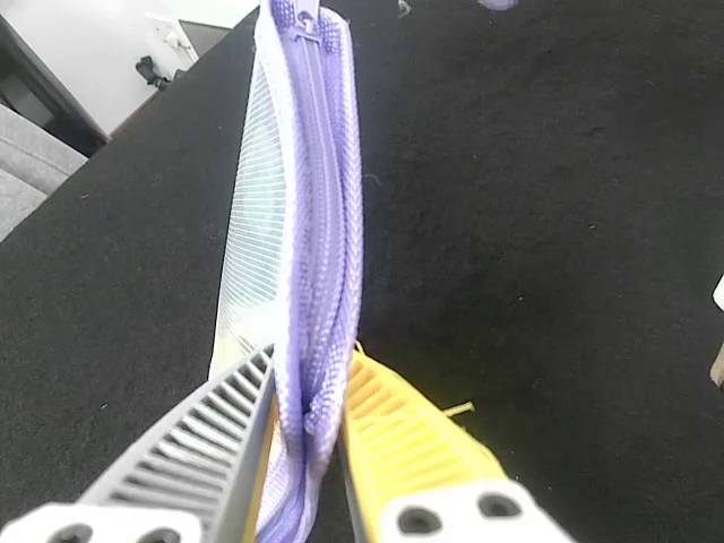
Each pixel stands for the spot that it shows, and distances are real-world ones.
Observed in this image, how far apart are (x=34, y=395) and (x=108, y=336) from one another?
0.195ft

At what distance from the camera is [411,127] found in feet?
1.254

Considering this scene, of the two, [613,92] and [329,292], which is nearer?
[329,292]

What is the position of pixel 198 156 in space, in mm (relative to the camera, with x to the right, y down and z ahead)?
(-126, -91, 431)

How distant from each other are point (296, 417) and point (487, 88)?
33.9 cm

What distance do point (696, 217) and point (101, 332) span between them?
14.54 inches

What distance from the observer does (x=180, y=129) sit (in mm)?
461

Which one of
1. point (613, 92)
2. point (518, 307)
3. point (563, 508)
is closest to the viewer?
point (563, 508)

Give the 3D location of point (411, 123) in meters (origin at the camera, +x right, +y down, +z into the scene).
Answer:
(0.047, -0.106, 0.385)

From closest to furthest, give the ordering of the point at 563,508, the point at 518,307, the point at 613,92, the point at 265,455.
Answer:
1. the point at 265,455
2. the point at 563,508
3. the point at 518,307
4. the point at 613,92

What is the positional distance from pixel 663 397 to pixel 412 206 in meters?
0.174

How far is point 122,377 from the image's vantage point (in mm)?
328

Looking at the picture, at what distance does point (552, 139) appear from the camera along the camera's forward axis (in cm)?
33.6

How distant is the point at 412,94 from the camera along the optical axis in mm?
406

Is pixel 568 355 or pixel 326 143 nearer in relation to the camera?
pixel 326 143

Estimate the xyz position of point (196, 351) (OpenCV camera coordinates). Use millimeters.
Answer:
(-95, 53, 322)

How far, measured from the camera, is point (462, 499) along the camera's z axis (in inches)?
2.97

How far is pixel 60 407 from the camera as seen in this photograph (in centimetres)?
33.1

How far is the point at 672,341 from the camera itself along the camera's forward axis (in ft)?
0.781

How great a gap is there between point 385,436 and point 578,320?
0.194 metres

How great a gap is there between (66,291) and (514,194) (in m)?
0.330

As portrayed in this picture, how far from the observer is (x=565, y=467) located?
22.5 centimetres

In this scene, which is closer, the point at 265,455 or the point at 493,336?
the point at 265,455
